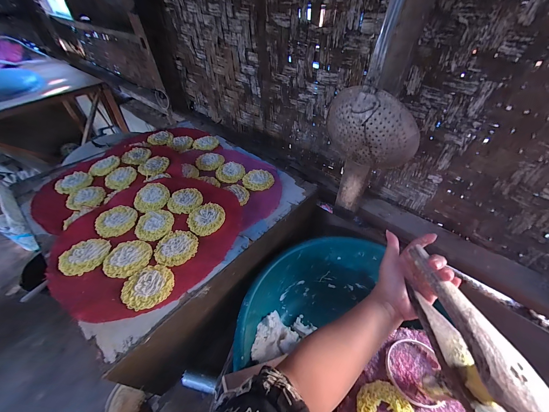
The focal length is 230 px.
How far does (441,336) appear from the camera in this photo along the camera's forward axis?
307 millimetres

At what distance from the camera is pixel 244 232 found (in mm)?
488

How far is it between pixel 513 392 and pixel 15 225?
78.58 inches

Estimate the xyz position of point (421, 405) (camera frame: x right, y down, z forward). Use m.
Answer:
(0.217, 0.294, 0.341)

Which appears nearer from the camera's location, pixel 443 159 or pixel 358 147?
pixel 358 147

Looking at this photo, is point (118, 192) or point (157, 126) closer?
point (118, 192)

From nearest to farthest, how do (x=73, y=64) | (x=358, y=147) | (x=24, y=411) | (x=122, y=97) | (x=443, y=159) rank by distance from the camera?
(x=358, y=147), (x=443, y=159), (x=24, y=411), (x=122, y=97), (x=73, y=64)

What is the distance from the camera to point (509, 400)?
0.232m

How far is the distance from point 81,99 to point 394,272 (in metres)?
2.853

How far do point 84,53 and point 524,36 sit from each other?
7.318ft

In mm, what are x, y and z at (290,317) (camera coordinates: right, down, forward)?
(40, 283, 590)

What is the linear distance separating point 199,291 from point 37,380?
1.398 m

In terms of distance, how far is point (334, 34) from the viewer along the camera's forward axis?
1.744ft

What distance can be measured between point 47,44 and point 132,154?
207.9 cm

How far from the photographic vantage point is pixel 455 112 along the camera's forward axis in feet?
1.592

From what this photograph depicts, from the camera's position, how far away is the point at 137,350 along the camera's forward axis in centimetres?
34.2

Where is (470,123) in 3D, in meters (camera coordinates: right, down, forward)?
(0.407, -0.171, 0.481)

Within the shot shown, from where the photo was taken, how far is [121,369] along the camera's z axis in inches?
13.08

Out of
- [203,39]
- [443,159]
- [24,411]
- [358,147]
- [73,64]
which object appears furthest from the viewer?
[73,64]

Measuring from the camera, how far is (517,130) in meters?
0.440

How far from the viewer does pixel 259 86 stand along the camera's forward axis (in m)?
0.778

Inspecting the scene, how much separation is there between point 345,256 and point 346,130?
1.032ft

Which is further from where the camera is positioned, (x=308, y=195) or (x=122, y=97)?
(x=122, y=97)
